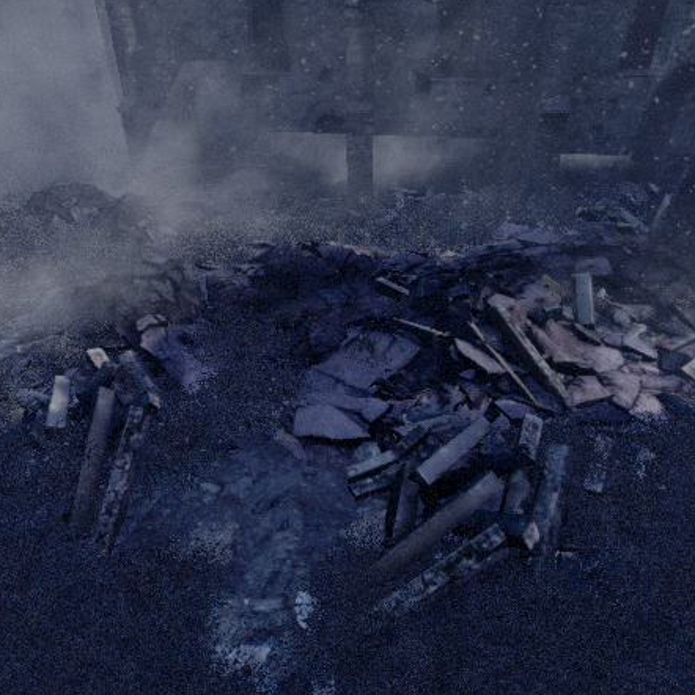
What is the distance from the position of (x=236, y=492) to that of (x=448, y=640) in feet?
7.70

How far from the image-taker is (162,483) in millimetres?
4950

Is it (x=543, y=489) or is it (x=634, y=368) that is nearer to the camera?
(x=543, y=489)

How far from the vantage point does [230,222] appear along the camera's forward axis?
10740mm

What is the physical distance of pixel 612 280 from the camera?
8098 millimetres

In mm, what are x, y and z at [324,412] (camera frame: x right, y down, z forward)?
(-251, 716, 5419)

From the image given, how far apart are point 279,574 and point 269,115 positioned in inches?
457

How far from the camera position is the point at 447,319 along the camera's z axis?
6.76 metres

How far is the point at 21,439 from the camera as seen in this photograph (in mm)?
5293

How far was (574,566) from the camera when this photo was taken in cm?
391

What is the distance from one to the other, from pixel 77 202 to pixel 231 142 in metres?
4.04

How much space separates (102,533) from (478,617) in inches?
125

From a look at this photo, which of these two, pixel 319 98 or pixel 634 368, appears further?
pixel 319 98

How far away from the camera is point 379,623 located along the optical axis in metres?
3.51

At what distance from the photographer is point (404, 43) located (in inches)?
469

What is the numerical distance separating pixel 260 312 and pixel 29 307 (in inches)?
142

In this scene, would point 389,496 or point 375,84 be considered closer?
point 389,496

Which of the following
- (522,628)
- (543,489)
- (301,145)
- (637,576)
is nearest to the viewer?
(522,628)

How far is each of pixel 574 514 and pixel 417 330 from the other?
291 centimetres

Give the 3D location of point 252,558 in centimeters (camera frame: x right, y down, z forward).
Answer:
(-81, 181, 420)

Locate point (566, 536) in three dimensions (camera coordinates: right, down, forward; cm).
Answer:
(190, 165, 430)

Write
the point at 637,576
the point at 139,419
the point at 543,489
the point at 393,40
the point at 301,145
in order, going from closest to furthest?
the point at 637,576 → the point at 543,489 → the point at 139,419 → the point at 393,40 → the point at 301,145

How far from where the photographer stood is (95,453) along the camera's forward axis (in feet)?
16.0
